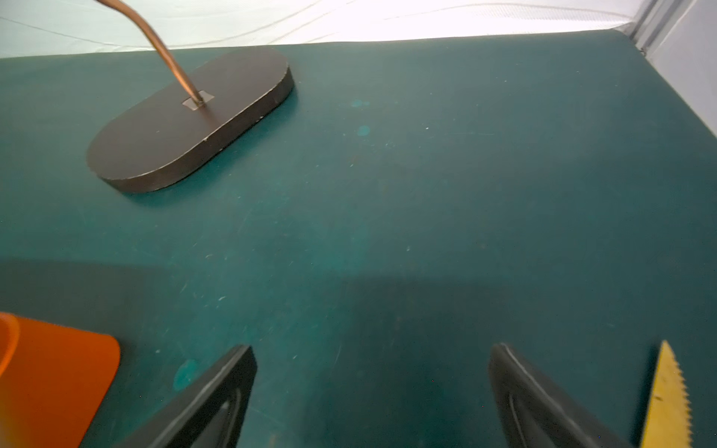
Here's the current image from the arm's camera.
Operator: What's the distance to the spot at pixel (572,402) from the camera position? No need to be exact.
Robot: Around 3 inches.
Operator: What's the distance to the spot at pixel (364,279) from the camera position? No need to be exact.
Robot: Around 7 inches.
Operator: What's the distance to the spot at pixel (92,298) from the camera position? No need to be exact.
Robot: Around 7 inches.
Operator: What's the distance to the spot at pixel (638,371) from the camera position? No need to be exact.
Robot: Around 5 inches.
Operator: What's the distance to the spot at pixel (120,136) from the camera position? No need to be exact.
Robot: Around 10 inches.
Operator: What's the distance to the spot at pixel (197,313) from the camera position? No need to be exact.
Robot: Around 7 inches.
